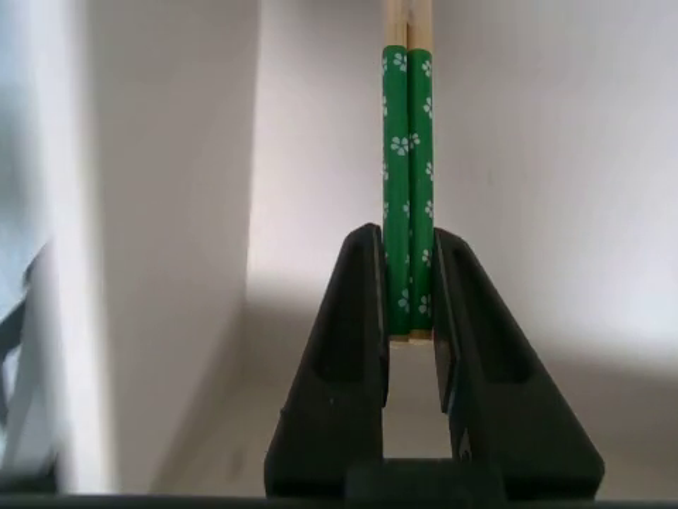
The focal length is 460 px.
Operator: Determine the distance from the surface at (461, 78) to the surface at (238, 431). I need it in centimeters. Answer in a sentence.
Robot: A string stretched from the surface at (461, 78) to the surface at (238, 431) would measure 22.6 cm.
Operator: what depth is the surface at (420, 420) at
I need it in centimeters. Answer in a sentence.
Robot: Looking through the camera, the surface at (420, 420) is about 26.5 cm away.
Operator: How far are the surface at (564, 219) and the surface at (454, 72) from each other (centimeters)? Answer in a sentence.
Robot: The segment joining the surface at (564, 219) and the surface at (454, 72) has a length of 10.4 cm.
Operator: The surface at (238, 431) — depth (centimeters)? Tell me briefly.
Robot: The surface at (238, 431) is at a depth of 25.3 cm.
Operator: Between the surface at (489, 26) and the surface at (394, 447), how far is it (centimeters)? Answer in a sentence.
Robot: The real-world distance between the surface at (394, 447) and the surface at (489, 26) is approximately 23.1 cm.
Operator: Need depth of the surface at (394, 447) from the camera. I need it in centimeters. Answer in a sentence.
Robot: The surface at (394, 447) has a depth from the camera of 24.9 cm.
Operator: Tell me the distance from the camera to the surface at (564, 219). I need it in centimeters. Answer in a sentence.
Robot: In this image, the depth of the surface at (564, 219) is roughly 25.6 cm.
